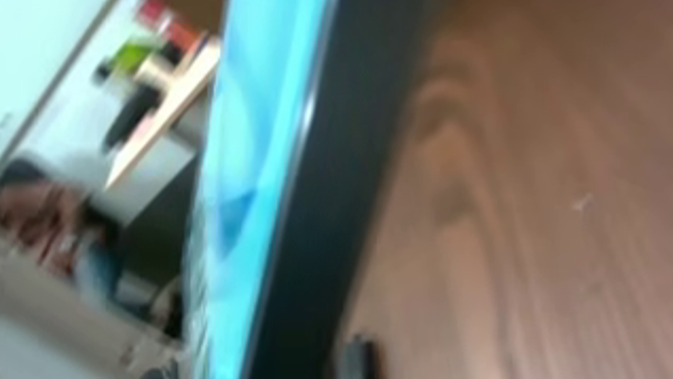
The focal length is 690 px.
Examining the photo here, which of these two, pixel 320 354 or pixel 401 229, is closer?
pixel 320 354

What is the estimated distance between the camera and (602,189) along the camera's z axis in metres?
0.49

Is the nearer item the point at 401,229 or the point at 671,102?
the point at 671,102

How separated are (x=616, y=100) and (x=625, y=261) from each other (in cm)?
13.3

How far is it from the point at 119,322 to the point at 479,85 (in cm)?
41.9

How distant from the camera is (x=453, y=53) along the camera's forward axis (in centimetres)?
73.5

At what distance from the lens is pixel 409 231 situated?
2.084ft

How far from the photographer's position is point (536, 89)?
1.959ft

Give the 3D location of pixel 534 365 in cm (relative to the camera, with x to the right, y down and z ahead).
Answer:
(12.2, 11.0, 46.1)

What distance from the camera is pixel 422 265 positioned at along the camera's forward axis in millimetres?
599

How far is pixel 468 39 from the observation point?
72.7 cm

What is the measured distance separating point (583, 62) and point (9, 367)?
18.50 inches

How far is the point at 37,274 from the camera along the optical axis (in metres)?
0.36

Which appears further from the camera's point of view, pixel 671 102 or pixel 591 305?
pixel 671 102

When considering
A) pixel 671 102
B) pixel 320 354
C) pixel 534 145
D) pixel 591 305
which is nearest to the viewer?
pixel 320 354

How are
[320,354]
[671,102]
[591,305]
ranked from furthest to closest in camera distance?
[671,102] > [591,305] > [320,354]

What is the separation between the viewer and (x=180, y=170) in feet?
10.74

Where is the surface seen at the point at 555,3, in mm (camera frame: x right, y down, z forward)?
(194, -168, 640)

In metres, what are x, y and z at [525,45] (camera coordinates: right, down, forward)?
(0.168, -0.131, 0.643)

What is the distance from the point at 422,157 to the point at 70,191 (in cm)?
272.8

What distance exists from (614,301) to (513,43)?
0.983 feet

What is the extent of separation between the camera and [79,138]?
3.05 meters

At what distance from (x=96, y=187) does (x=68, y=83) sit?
1.851 feet
